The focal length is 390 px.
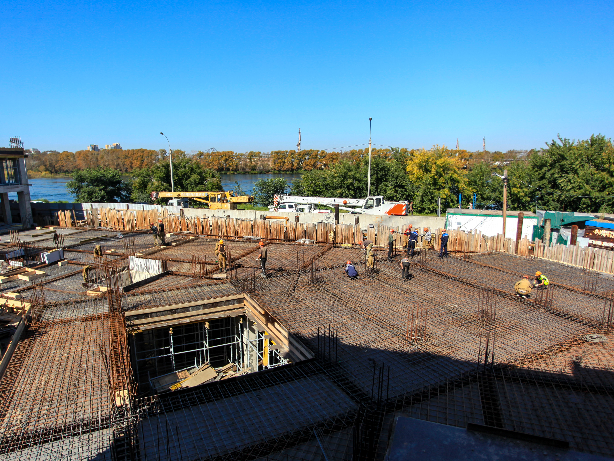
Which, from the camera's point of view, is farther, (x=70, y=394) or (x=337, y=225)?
(x=337, y=225)

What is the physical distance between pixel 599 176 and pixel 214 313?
25.3 metres

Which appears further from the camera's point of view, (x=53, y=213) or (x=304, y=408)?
(x=53, y=213)

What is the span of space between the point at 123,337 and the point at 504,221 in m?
17.6

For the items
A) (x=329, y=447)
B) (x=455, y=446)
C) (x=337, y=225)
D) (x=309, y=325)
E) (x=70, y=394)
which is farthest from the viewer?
(x=337, y=225)

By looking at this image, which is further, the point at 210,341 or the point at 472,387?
the point at 210,341

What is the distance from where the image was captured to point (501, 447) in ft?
10.2

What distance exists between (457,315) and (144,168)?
42.7 meters

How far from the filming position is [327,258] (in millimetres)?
16000

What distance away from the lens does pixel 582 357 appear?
25.2ft

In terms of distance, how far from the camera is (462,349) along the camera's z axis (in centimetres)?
806

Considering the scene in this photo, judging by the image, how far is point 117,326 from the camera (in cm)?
869

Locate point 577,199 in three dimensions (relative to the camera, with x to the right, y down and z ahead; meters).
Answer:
(17.65, -2.01, 26.13)

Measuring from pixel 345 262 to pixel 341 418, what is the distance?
9566 millimetres

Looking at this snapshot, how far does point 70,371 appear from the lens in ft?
23.8

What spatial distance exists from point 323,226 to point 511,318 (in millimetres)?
10654

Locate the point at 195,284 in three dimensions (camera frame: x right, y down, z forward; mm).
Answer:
(-3686, 1782, 12573)

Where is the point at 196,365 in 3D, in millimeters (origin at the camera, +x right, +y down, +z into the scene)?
(-3552, 4337, 12129)

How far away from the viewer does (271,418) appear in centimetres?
585

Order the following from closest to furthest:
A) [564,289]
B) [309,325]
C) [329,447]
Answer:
[329,447] < [309,325] < [564,289]

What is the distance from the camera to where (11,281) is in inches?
517

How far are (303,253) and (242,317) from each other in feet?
17.4

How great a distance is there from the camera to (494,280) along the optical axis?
13.0 metres
